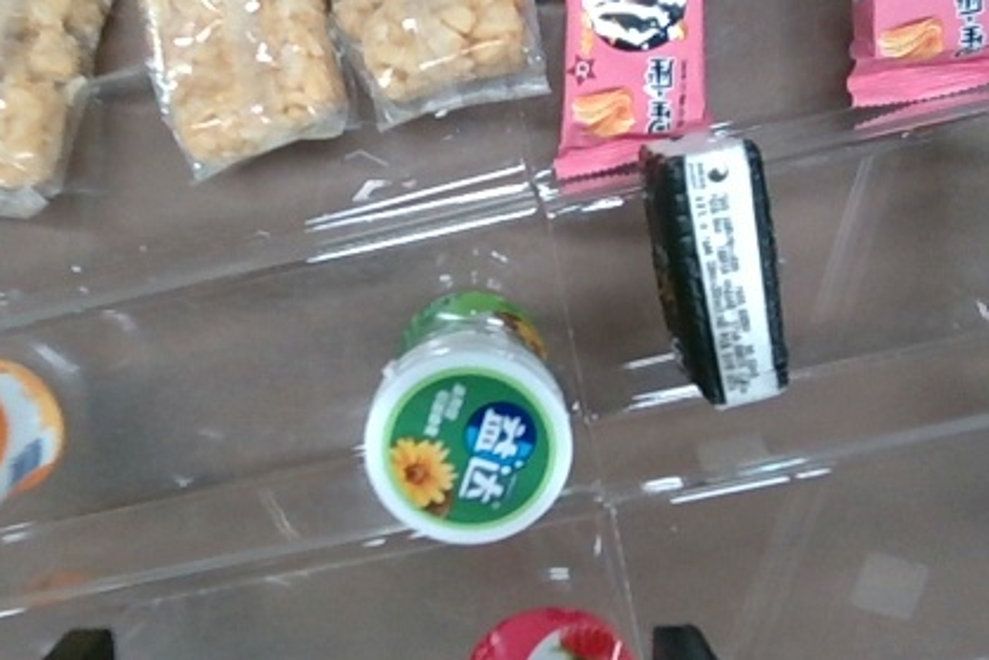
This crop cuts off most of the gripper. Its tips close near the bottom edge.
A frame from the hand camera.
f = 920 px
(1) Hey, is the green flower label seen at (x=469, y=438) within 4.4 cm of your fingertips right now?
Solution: no
